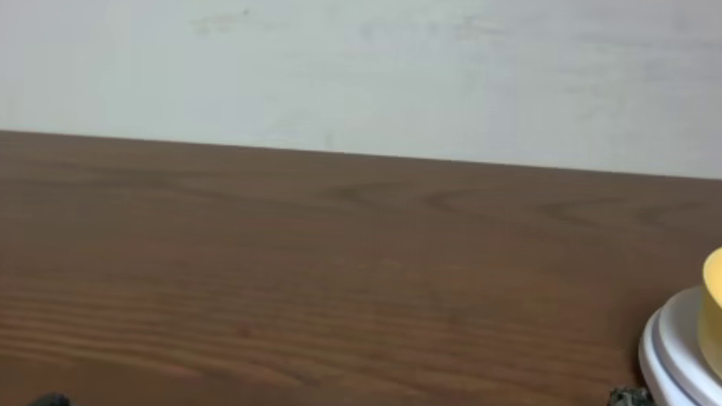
In terms of depth, which comes first from the camera: pixel (428, 92) or pixel (99, 194)? -> Pixel (99, 194).
camera to pixel (223, 40) distance pls
I need it in mm. No need to be exact. -> 571 millimetres.
Looking at this photo, what's the depth of pixel (104, 301)? I need it in mm. No need to be exact. -> 358 millimetres.
What's the depth of pixel (25, 52) in this frame? I need it in mm. No need to be exact. -> 586 millimetres.
Going by depth from the camera, is pixel (345, 216) the nearer one relative to pixel (717, 111)? True or false? -> True.
